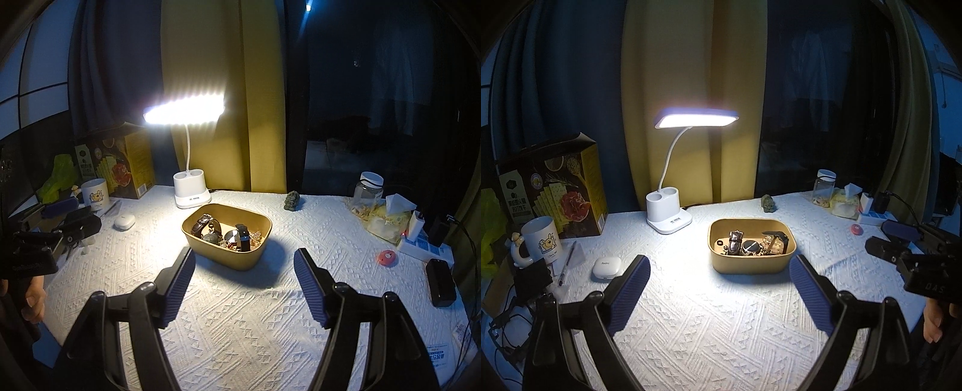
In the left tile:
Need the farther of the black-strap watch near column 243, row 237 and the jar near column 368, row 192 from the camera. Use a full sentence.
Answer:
Ranking the black-strap watch near column 243, row 237 and the jar near column 368, row 192 by depth, the farther comes out as the jar.
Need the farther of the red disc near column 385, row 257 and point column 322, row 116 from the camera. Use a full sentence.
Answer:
Ranking the red disc near column 385, row 257 and point column 322, row 116 by depth, the farther comes out as point column 322, row 116.
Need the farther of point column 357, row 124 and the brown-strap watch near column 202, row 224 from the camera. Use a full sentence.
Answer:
Ranking point column 357, row 124 and the brown-strap watch near column 202, row 224 by depth, the farther comes out as point column 357, row 124.
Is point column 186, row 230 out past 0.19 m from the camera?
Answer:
yes
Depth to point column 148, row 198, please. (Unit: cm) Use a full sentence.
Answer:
The z-distance from the camera to point column 148, row 198 is 53.7 cm.
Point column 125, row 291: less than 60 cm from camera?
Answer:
yes
